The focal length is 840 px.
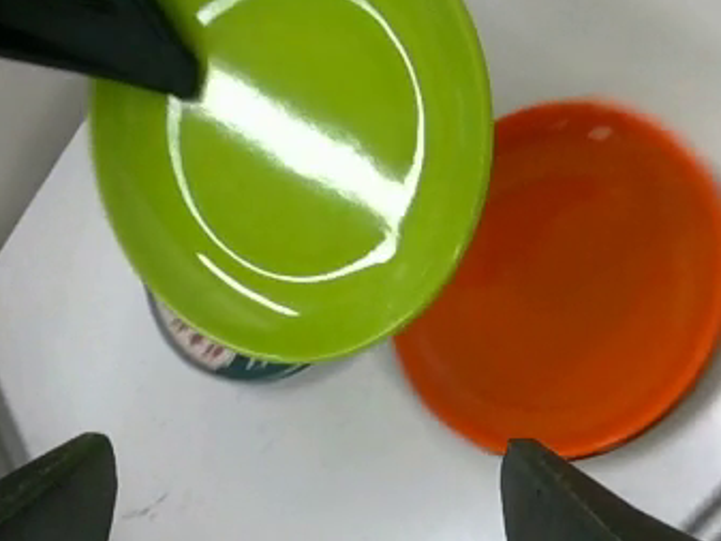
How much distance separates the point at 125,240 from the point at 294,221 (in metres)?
0.063

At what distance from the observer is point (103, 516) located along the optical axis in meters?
0.139

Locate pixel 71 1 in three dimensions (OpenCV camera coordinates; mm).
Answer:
(-94, -87, 279)

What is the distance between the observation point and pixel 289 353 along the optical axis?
0.932 ft

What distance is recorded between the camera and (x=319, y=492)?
1.380 ft

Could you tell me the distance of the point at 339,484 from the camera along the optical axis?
0.415m

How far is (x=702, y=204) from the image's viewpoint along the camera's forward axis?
323 mm

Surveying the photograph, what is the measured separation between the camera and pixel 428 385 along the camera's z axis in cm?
37.5

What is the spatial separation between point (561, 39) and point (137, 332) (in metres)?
0.304

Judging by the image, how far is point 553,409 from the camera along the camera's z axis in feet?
1.135

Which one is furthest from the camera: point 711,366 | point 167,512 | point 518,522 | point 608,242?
point 167,512

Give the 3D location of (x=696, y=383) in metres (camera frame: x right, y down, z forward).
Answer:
(0.125, 0.042, 0.312)

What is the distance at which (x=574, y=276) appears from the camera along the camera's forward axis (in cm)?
35.8

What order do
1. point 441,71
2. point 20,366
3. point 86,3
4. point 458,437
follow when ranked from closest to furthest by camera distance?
point 441,71
point 86,3
point 458,437
point 20,366

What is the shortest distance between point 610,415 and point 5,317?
46.9 cm

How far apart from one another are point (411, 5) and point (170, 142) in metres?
0.101

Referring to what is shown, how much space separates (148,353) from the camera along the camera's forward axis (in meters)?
0.519

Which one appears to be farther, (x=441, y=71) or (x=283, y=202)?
(x=283, y=202)

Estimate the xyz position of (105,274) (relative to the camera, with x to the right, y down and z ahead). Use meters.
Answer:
(-0.171, 0.003, 0.560)

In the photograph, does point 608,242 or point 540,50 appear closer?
point 608,242

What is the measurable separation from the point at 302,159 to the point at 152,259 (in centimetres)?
6.6

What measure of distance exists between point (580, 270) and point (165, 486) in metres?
0.275

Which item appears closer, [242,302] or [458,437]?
[242,302]
